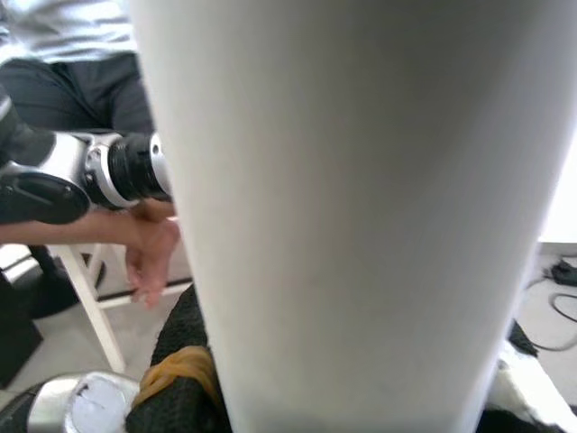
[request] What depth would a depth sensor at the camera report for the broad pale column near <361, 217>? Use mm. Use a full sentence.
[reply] The depth at the broad pale column near <361, 217> is 52 millimetres.
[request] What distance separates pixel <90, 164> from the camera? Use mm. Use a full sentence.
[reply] By my estimate, pixel <90, 164> is 293 millimetres from the camera.
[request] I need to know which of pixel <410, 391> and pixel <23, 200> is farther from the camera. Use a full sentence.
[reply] Between pixel <410, 391> and pixel <23, 200>, the greater distance from the camera belongs to pixel <23, 200>.
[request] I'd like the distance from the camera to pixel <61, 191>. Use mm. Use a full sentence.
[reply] By my estimate, pixel <61, 191> is 277 millimetres from the camera.
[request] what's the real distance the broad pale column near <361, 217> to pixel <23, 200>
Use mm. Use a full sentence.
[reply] The real-world distance between the broad pale column near <361, 217> and pixel <23, 200> is approximately 302 millimetres.
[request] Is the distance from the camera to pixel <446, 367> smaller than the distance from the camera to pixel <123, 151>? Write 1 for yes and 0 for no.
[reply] 1
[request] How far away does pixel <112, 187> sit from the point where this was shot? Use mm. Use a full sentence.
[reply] Along the camera's viewing axis, pixel <112, 187> is 296 millimetres out.
